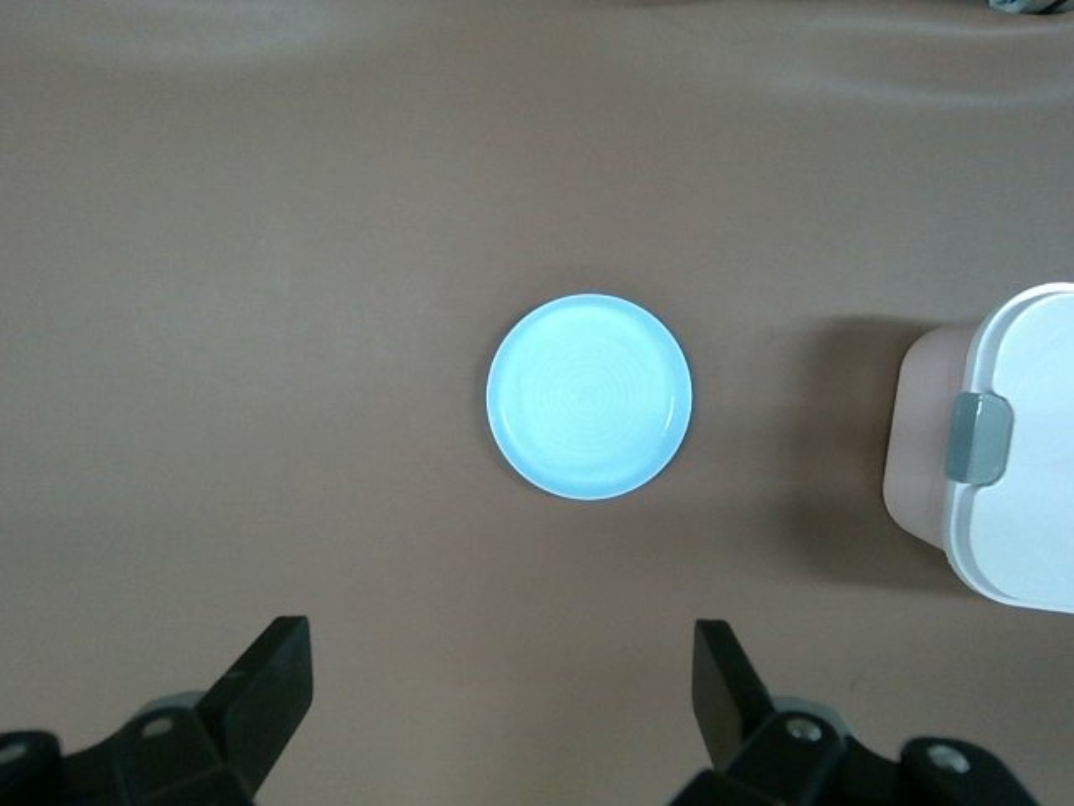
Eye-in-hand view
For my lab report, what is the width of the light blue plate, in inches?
7.3
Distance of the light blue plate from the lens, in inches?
23.6
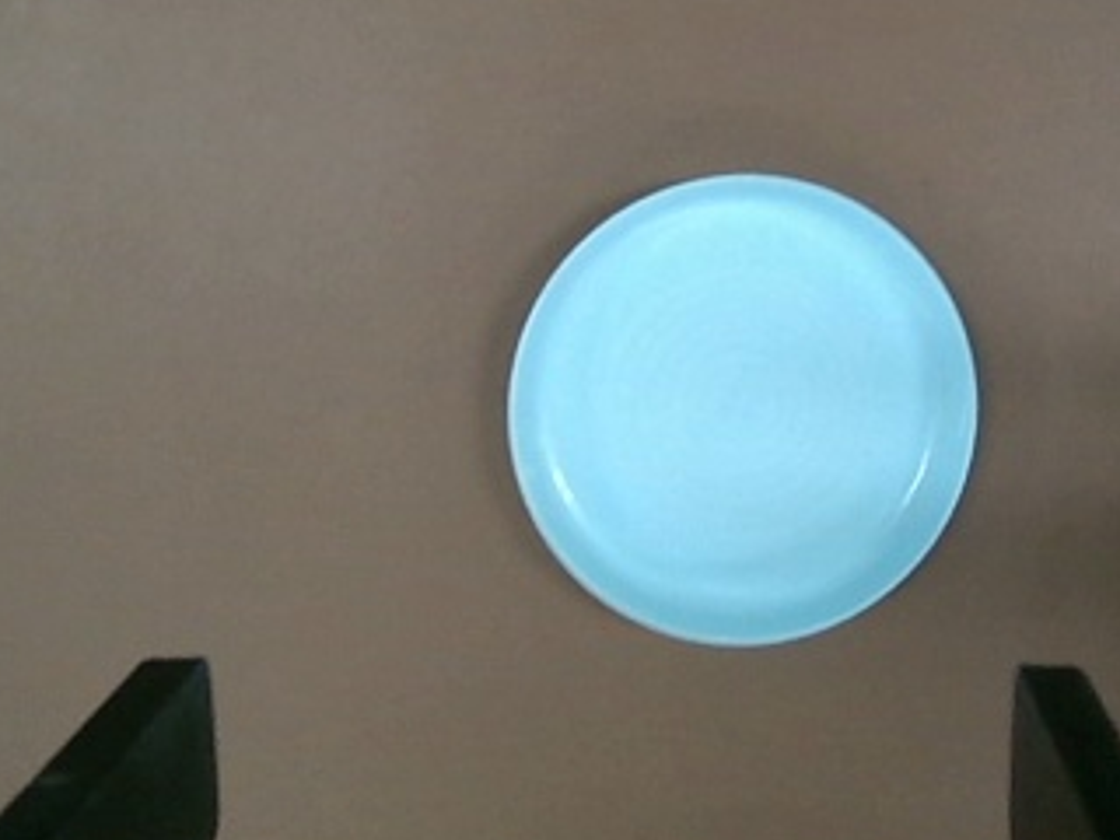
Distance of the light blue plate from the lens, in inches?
21.7
